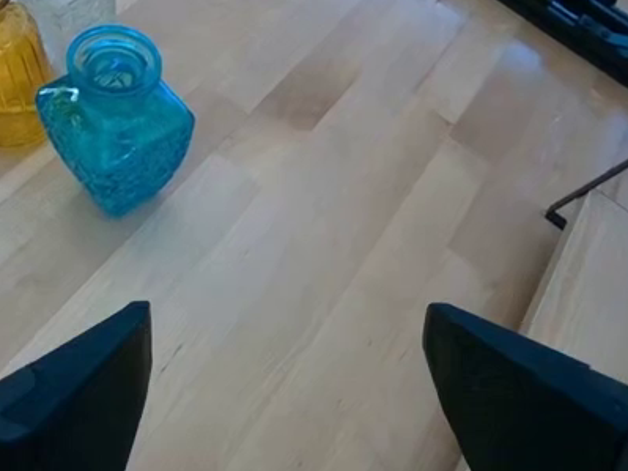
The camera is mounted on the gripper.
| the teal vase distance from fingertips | 193 millimetres |
